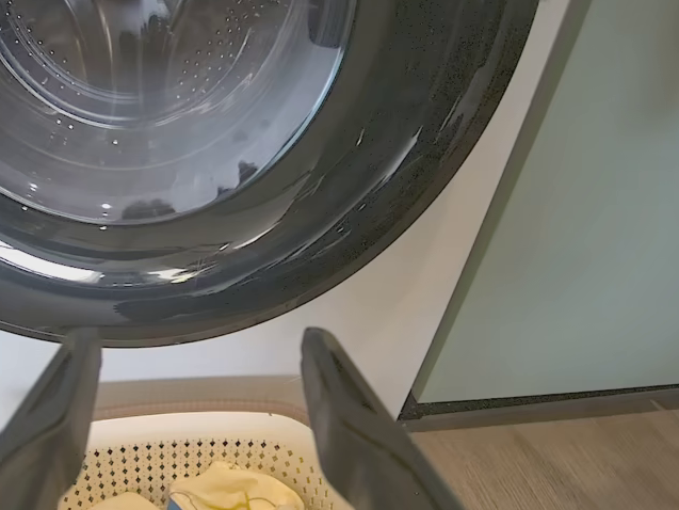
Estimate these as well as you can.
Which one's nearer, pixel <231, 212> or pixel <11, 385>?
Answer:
Pixel <231, 212>
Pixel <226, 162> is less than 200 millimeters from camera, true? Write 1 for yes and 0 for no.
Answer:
0
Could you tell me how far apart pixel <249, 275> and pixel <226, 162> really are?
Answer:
86 millimeters
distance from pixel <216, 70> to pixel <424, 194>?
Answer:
164 millimeters
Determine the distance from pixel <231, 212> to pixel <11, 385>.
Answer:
286 millimeters
